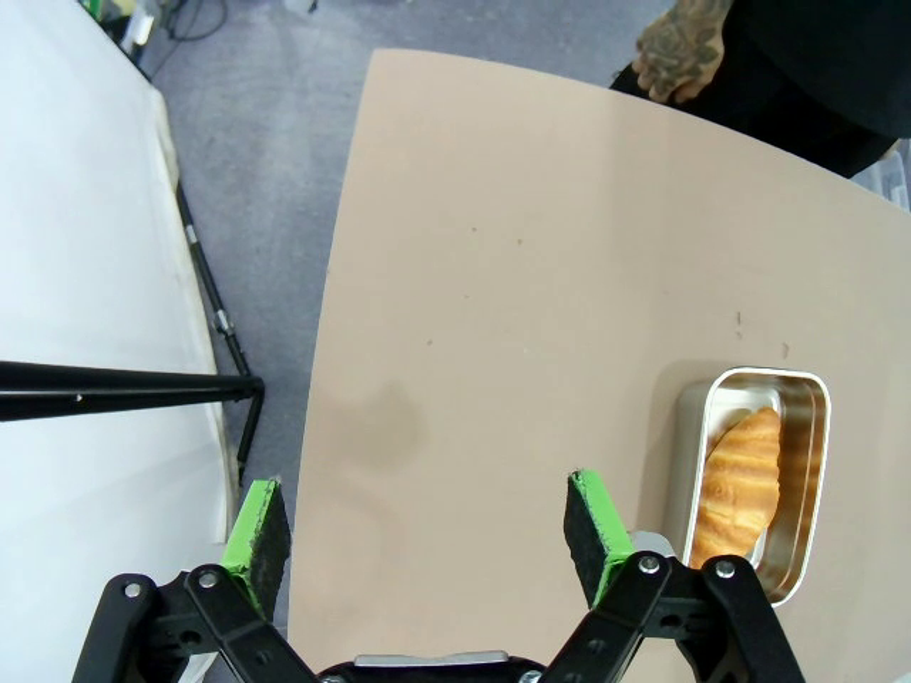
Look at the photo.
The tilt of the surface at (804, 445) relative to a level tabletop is 85°.
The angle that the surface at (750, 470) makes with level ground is 26°.
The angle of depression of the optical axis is 84°.
